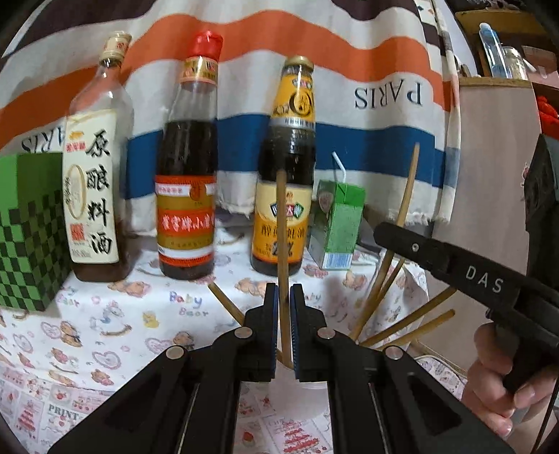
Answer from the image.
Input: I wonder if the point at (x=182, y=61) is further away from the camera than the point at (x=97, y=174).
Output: Yes
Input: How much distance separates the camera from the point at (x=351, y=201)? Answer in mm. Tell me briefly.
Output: The point at (x=351, y=201) has a depth from the camera of 249 millimeters.
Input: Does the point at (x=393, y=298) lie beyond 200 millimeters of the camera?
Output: Yes
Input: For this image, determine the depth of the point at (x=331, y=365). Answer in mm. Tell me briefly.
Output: In this image, the depth of the point at (x=331, y=365) is roughly 64 millimeters.
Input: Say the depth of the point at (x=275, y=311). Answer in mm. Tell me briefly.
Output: The estimated depth of the point at (x=275, y=311) from the camera is 98 millimeters.
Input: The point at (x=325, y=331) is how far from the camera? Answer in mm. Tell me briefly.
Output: Seen from the camera, the point at (x=325, y=331) lies at a depth of 79 millimeters.
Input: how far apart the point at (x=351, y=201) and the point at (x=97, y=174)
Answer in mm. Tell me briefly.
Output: Going straight from the point at (x=351, y=201) to the point at (x=97, y=174) covers 266 millimeters.
